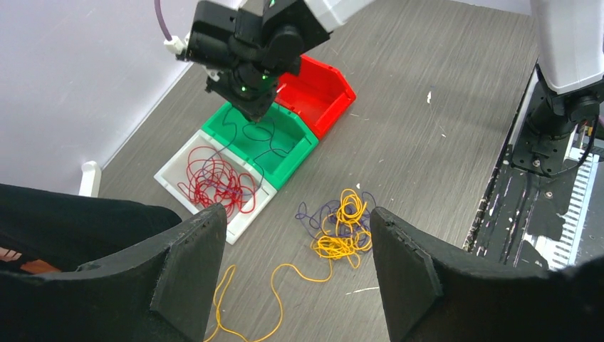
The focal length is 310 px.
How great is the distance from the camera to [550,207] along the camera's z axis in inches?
18.78

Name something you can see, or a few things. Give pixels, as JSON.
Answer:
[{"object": "loose yellow strand", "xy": [274, 288]}]

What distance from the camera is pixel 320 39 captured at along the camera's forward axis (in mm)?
330

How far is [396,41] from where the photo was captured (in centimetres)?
68.2

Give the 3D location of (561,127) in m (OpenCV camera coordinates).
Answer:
(0.415, -0.073, 0.486)

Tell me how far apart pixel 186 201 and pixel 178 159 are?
8.9 centimetres

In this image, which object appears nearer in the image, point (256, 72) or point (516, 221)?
point (256, 72)

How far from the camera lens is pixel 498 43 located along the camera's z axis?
2.074ft

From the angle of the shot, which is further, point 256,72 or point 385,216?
point 256,72

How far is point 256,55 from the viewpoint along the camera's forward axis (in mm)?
356

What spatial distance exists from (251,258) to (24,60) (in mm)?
502

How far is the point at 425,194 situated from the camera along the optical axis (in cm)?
52.5

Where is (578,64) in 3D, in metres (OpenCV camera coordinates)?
(0.338, -0.132, 0.372)

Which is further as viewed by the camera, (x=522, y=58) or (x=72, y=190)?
(x=72, y=190)

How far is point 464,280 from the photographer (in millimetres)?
63

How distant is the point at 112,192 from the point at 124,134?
0.144m

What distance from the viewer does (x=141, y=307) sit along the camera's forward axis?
0.234ft

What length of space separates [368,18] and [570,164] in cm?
50.7
